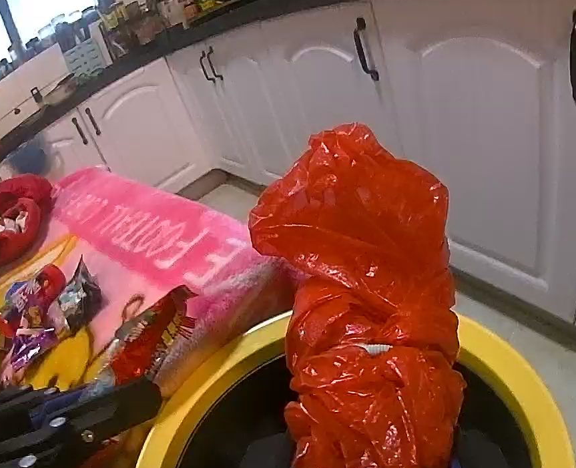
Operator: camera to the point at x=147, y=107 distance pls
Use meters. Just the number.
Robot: 1.619
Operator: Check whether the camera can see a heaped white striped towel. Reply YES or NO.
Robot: NO.
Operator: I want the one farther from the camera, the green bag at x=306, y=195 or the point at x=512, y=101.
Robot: Can't see any green bag.
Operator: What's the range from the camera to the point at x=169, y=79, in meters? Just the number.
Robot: 1.629
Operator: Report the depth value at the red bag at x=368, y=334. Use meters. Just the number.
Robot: 0.099
